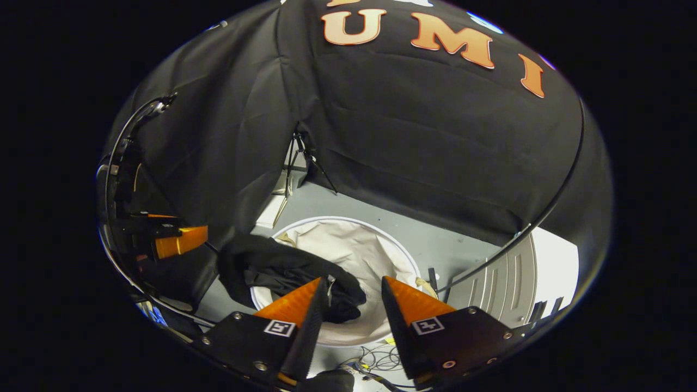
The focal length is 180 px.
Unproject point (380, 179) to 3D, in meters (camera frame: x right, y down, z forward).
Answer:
(0.202, -0.151, 1.108)

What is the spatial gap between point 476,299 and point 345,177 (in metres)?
1.127

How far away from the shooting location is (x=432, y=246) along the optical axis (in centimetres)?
109.6

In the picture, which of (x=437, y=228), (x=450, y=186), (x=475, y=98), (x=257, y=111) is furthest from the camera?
(x=437, y=228)

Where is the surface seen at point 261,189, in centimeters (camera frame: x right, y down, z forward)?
(-63.7, -8.4, 114.2)

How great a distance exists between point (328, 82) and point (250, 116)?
487 mm

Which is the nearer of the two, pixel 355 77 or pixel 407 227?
pixel 355 77

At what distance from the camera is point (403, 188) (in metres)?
1.093

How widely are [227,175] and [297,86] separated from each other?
738 millimetres

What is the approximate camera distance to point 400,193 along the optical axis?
113.2 cm

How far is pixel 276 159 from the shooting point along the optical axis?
3.509 ft

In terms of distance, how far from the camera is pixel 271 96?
68.5 cm

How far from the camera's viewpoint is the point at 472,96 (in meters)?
0.491

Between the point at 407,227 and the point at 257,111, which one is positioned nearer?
the point at 257,111

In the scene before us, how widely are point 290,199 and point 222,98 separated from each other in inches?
38.13

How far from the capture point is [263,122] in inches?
31.99

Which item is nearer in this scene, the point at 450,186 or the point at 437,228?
the point at 450,186

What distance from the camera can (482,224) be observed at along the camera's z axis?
101.3cm

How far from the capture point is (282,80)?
0.677 metres

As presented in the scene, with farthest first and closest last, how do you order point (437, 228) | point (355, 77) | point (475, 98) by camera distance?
point (437, 228) > point (355, 77) > point (475, 98)

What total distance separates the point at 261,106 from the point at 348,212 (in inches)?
38.29

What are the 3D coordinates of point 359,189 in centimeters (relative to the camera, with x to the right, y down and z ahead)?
(6.9, -8.5, 126.1)

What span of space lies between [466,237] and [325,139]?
4.387ft
